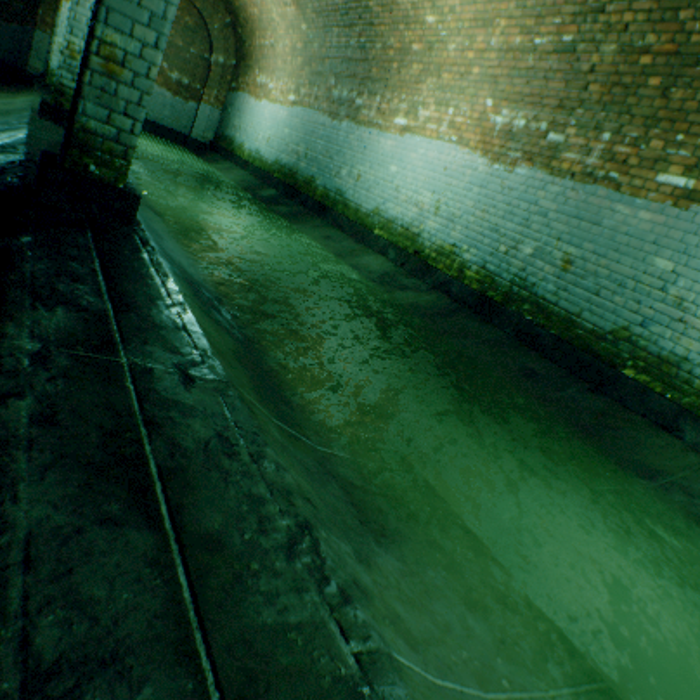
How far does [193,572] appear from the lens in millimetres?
1212

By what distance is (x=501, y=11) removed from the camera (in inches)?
283

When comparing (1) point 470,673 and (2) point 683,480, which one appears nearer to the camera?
(1) point 470,673

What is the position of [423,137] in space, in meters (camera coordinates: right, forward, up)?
(1.12, 8.74, 3.30)

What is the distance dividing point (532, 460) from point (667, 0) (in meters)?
4.51

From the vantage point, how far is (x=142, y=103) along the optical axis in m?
3.66

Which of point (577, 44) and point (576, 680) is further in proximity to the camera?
point (577, 44)

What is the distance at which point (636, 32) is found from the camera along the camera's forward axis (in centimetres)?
572

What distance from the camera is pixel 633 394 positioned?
17.3ft

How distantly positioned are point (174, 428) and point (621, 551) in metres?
2.99

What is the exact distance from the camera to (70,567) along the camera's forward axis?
3.56 feet

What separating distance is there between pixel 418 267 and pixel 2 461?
724 cm

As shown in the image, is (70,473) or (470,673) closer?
(70,473)

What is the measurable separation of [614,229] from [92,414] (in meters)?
5.67

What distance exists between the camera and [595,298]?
19.3ft

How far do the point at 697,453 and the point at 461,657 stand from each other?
3839 mm

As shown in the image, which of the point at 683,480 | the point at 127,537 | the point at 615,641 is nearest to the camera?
the point at 127,537

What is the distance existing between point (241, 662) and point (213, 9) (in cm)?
1896

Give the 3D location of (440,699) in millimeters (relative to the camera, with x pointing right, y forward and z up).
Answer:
(219, 1358, -852)

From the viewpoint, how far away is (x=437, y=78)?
8574 mm

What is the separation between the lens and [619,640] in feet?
8.44

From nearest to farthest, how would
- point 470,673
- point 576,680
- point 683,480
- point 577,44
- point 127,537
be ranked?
point 127,537 < point 470,673 < point 576,680 < point 683,480 < point 577,44

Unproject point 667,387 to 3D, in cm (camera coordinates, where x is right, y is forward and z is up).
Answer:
(285, 515, -34)
